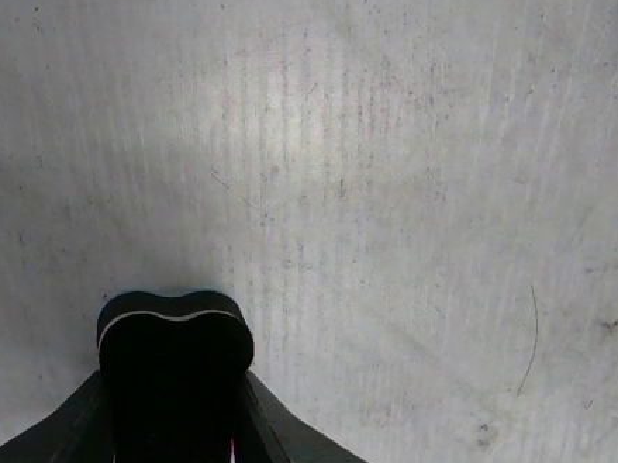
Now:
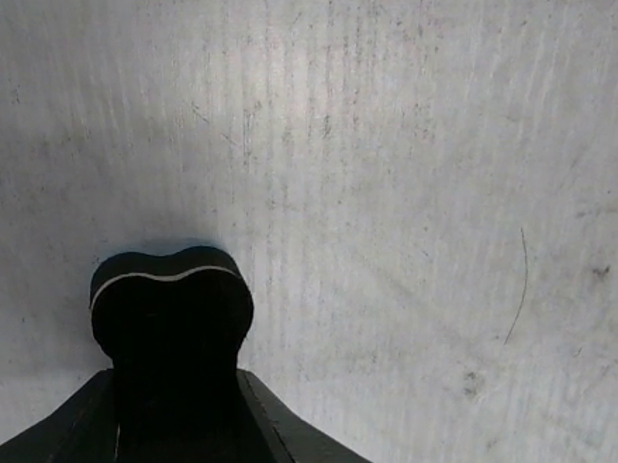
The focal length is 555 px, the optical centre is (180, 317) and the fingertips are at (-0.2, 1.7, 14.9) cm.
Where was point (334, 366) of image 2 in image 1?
[348, 420]
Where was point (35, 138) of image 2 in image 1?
[58, 202]
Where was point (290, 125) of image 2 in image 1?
[306, 189]
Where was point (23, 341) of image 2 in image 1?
[40, 397]
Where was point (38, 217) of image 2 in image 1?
[59, 277]
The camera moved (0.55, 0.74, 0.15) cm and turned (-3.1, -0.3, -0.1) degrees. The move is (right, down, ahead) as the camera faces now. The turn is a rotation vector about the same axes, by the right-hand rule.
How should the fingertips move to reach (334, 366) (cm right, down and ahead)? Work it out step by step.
In image 1: (348, 420)
Lens distortion: small
With the camera's turn undone = (348, 420) rotated by (3.1, 0.3, 0.1) degrees = (350, 390)
Parallax in y = 390 - 366 = 24 px
Pixels from centre = 390 - 317 = 73 px
Depth = (focal length · move down - pixels from centre · move ahead) / parallax = (555 · 0.74 - 73 · 0.15) / 24 = (410.7 - 10.95) / 24 = 399.75 / 24 = 16.7 cm
Right of the camera = (x - centre x) · depth / focal length = (334 - 180) · 16.7 / 555 = 4.6 cm
Down from the camera = (y - centre y) · depth / focal length = (366 - 317) · 16.7 / 555 = 1.5 cm
From the fingertips = (right, down, depth) - fingertips = (4.6, 1.5, 16.7) - (-0.2, 1.7, 14.9) = (4.8, -0.2, 1.8) cm
Is that point where the fingertips would close? maybe
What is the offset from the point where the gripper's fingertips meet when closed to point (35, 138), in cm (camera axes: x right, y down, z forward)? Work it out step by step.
In image 1: (58, 202)
Lens distortion: small
With the camera's turn undone = (58, 202) rotated by (3.1, 0.3, 0.1) degrees = (60, 170)
Parallax in y = 170 - 138 = 32 px
Pixels from centre = 170 - 317 = -147 px
Depth = (focal length · move down - pixels from centre · move ahead) / parallax = (555 · 0.74 - (-147) · 0.15) / 32 = (410.7 - (-22.05)) / 32 = 432.75 / 32 = 13.5 cm
Right of the camera = (x - centre x) · depth / focal length = (35 - 180) · 13.5 / 555 = -3.5 cm
Down from the camera = (y - centre y) · depth / focal length = (138 - 317) · 13.5 / 555 = -4.4 cm
From the fingertips = (right, down, depth) - fingertips = (-3.5, -4.4, 13.5) - (-0.2, 1.7, 14.9) = (-3.3, -6.1, -1.4) cm
Is that point where the fingertips would close? no
